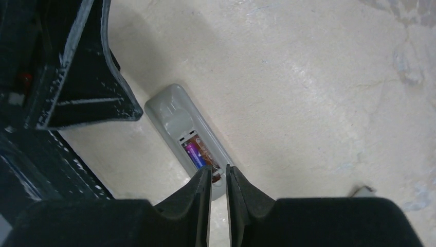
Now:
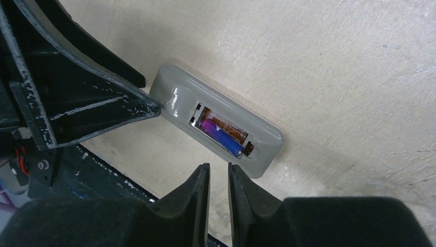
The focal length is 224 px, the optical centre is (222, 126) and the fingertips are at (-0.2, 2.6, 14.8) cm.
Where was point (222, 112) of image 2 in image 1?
[206, 142]
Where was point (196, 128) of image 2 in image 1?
[181, 147]
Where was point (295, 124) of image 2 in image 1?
[250, 171]
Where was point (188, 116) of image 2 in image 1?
[179, 135]
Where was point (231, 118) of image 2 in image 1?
[211, 149]
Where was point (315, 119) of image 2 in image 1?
[264, 173]
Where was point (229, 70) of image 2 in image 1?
[222, 113]
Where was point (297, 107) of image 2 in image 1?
[256, 161]
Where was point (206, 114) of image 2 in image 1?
[193, 139]
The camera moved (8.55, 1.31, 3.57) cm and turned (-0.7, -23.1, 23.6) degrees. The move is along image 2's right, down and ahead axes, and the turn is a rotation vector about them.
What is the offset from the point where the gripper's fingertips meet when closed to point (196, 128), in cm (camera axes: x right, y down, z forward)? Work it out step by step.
Same point in image 1: (181, 147)
Lens distortion: small
Corrected for the turn = (181, 147) rotated by (0.7, 23.1, -23.6) degrees = (282, 141)
Disparity in x = 282 - 196 = 86 px
Pixels from centre = 282 - 222 = 60 px
Depth = (focal length * move right - pixels from centre * move ahead) / disparity = (224 * 8.55 - 60 * 3.57) / 86 = (1915.2 - 214.2) / 86 = 1701 / 86 = 19.8 cm
Right of the camera = (x - centre x) * depth / focal length = (196 - 222) * 19.8 / 224 = -2.3 cm
Down from the camera = (y - centre y) * depth / focal length = (128 - 126) * 19.8 / 224 = 0.2 cm
Offset = (right, down, depth) - fingertips = (-2.3, 0.2, 19.8) - (-0.2, 2.6, 14.8) = (-2.1, -2.4, 5.0) cm
If I closed now, would that point be between the fingertips? no
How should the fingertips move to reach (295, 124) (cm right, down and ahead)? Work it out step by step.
Same point in image 1: (250, 171)
Lens distortion: small
Corrected for the turn = (250, 171) rotated by (0.7, 23.1, -23.6) degrees = (369, 137)
Disparity in x = 369 - 295 = 74 px
Pixels from centre = 369 - 222 = 147 px
Depth = (focal length * move right - pixels from centre * move ahead) / disparity = (224 * 8.55 - 147 * 3.57) / 74 = (1915.2 - 524.79) / 74 = 1390.41 / 74 = 18.8 cm
Right of the camera = (x - centre x) * depth / focal length = (295 - 222) * 18.8 / 224 = 6.1 cm
Down from the camera = (y - centre y) * depth / focal length = (124 - 126) * 18.8 / 224 = -0.2 cm
Offset = (right, down, depth) - fingertips = (6.1, -0.2, 18.8) - (-0.2, 2.6, 14.8) = (6.3, -2.8, 4.0) cm
If I closed now, would that point be between the fingertips? no
